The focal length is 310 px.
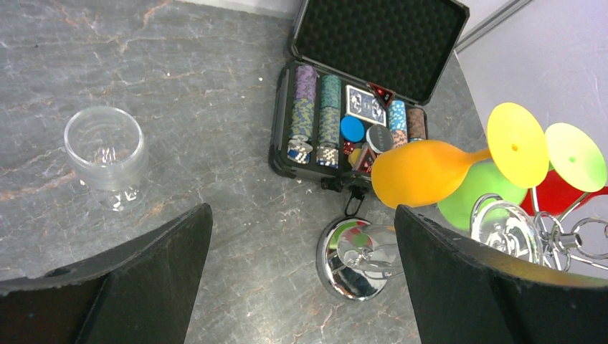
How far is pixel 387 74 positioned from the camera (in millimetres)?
638

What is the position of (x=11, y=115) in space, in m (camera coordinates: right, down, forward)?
(-0.376, -0.073, 0.388)

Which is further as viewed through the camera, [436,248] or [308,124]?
[308,124]

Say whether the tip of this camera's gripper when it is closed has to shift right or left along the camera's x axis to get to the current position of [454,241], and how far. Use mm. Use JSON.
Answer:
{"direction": "right", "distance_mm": 48}

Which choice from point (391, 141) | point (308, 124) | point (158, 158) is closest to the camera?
point (158, 158)

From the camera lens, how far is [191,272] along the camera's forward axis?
0.121 metres

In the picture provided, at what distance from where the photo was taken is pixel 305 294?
49.3 centimetres

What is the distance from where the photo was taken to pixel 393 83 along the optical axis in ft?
2.129

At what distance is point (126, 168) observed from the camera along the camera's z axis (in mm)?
282

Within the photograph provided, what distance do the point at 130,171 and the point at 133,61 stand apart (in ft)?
0.881

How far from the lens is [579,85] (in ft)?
2.294

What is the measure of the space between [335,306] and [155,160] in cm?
36.2

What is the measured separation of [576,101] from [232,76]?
2.521ft

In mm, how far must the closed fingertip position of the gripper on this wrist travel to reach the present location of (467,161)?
228

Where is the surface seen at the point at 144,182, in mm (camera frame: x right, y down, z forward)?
(-232, 13, 435)

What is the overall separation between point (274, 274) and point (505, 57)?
82.7 cm

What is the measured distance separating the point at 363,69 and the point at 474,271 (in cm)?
59.0

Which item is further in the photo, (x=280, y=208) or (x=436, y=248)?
(x=280, y=208)

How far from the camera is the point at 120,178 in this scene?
11.67 inches

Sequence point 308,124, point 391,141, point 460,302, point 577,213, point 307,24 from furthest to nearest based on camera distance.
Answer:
point 577,213 → point 391,141 → point 307,24 → point 308,124 → point 460,302

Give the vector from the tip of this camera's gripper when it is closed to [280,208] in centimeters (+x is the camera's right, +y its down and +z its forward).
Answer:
(-4.5, 4.0, 36.7)

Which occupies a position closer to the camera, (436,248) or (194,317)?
(436,248)

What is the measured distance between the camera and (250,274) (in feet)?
1.521

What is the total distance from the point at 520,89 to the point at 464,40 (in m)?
0.223

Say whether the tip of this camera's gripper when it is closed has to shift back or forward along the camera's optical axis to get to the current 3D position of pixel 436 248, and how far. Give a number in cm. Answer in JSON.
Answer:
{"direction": "back", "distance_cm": 4.8}

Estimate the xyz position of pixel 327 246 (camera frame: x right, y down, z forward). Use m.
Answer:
(0.030, 0.121, 0.514)

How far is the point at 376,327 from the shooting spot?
1.742 feet
